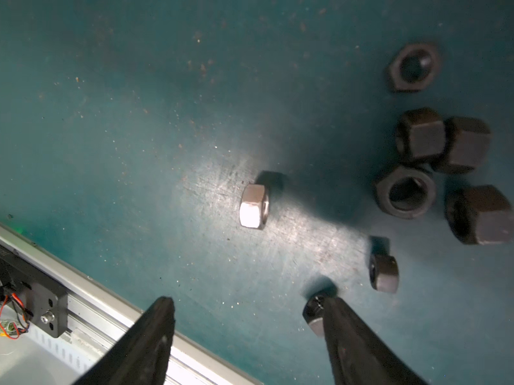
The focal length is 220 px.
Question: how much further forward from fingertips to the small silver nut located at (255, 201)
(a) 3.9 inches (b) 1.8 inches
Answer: (b)

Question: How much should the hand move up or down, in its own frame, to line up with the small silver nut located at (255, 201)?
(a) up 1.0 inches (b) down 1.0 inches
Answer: (a)

